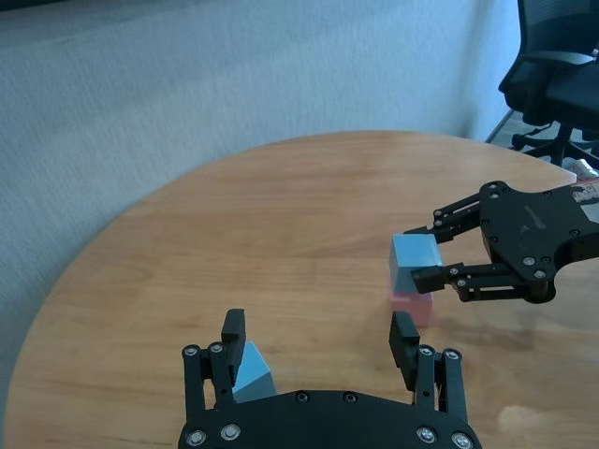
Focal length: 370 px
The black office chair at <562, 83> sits 1.431 meters from the camera.
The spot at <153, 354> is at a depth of 0.297 meters.
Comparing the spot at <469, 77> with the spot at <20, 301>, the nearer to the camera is the spot at <20, 301>.
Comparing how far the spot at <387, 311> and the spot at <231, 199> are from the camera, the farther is the spot at <231, 199>.
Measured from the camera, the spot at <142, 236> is 0.437 meters away.
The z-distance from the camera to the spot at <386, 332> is 0.283 meters.
